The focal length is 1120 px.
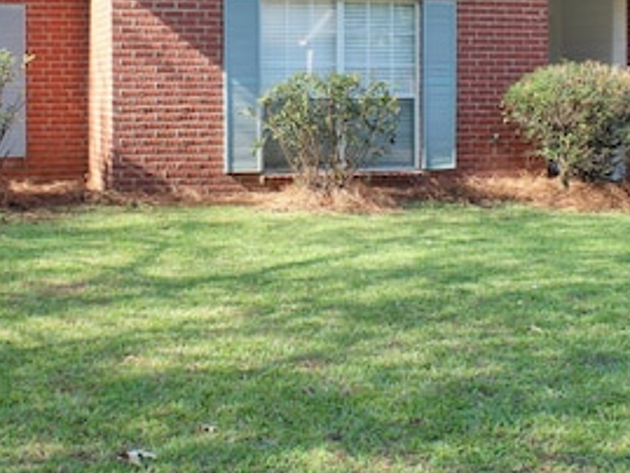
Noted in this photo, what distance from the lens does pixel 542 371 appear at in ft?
17.3

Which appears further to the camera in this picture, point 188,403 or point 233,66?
point 233,66

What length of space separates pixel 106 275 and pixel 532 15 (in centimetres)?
696

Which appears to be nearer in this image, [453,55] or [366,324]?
[366,324]

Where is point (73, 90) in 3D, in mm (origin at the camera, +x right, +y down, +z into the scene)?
(-2889, -1758, 13349)

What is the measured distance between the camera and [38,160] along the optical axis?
13.4 metres

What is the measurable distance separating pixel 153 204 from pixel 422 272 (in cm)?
455

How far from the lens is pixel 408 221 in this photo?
10230 millimetres

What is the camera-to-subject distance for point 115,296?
22.7 feet

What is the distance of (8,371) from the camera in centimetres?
532

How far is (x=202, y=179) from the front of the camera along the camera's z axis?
39.0 feet

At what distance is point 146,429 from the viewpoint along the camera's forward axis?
4.50 m

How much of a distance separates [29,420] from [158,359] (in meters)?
0.97

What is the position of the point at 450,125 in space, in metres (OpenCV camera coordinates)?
(1.51, -1.24, 12.31)

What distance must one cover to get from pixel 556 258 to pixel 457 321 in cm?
219

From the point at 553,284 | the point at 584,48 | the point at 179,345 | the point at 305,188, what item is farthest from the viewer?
the point at 584,48

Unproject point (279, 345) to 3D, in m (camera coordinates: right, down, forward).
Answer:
(-0.18, 0.55, 5.76)

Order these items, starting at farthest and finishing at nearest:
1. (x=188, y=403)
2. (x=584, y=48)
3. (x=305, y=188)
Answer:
(x=584, y=48) → (x=305, y=188) → (x=188, y=403)

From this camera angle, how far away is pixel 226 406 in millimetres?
4783

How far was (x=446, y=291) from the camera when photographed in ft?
23.0

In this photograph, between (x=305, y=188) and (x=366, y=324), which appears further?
(x=305, y=188)

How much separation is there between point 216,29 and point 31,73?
2.72 m

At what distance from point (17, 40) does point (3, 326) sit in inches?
296
